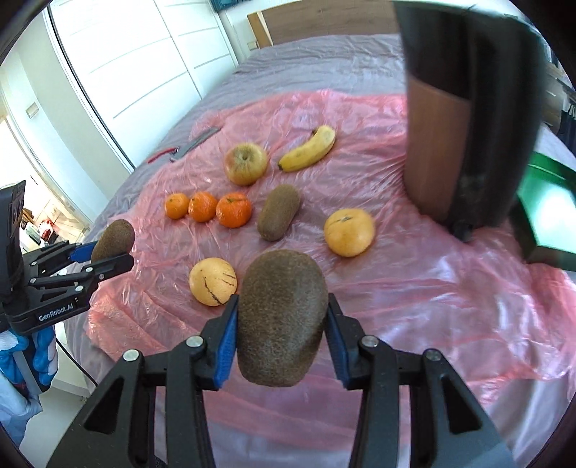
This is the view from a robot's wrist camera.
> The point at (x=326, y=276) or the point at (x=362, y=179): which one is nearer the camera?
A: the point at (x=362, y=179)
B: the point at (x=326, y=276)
B
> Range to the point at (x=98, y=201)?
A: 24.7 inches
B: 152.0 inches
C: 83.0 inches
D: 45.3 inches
D
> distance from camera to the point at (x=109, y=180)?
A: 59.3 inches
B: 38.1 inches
B
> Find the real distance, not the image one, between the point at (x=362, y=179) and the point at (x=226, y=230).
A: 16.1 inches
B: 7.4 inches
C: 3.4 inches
B
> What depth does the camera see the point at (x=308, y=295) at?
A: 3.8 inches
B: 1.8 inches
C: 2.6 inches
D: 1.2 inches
A
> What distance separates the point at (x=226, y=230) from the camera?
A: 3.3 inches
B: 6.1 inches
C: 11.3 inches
C
